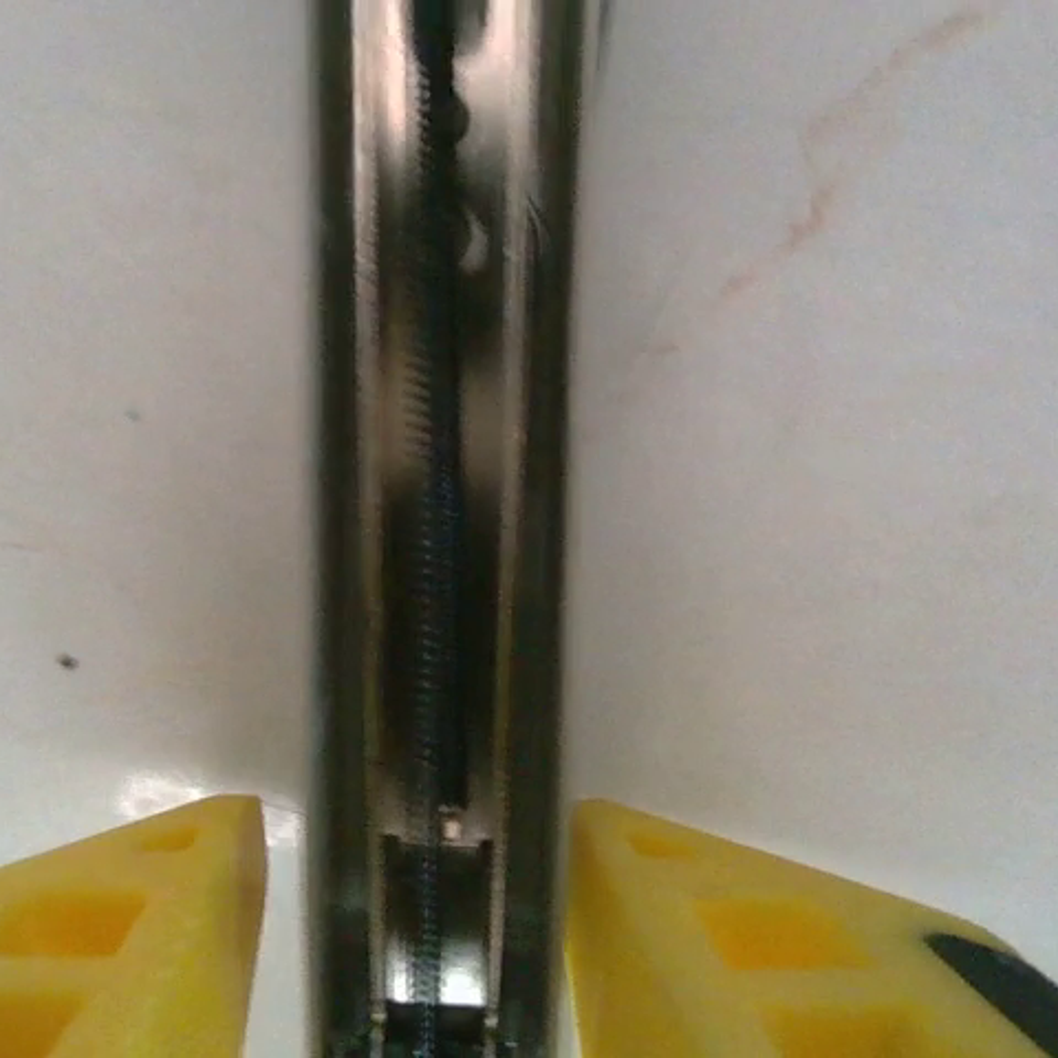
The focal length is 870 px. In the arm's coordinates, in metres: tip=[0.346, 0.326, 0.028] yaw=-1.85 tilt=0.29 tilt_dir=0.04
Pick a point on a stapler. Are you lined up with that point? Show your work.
Stapler: pixel (437, 439)
Spot straight below the gripper: (413, 838)
Gap right in the picture ≈ 0.002 m
Gap up in the picture ≈ 0.043 m
Picture right, in the arm's axes = (cos(yaw), sin(yaw)) = (cos(-1.85), sin(-1.85)) = (-0.276, -0.961)
Picture up, in the arm's axes = (-sin(yaw), cos(yaw)) = (0.961, -0.276)
Move = gap right × picture right + gap up × picture up = 0.002 × (-0.276, -0.961) + 0.043 × (0.961, -0.276) = (0.041, -0.014) m
New position = tip + move = (0.346, 0.326) + (0.041, -0.014) = (0.387, 0.312) m
Length of the move = √(0.041² + (-0.014)²) = 0.043 m
Lined up (within 0.02 m)? 0.043 ≥ 0.02, so no
